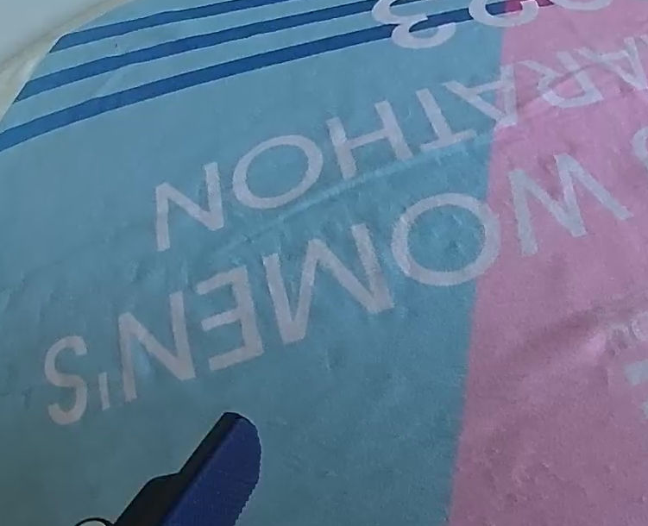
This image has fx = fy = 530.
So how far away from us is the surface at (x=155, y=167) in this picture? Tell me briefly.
The depth of the surface at (x=155, y=167) is 30.4 cm.
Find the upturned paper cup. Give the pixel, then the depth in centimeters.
This photo doesn't show any upturned paper cup.
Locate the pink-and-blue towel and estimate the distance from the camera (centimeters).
(x=384, y=303), 22.5 cm
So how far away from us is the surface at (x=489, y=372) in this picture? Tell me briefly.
Along the camera's viewing axis, the surface at (x=489, y=372) is 19.9 cm out.
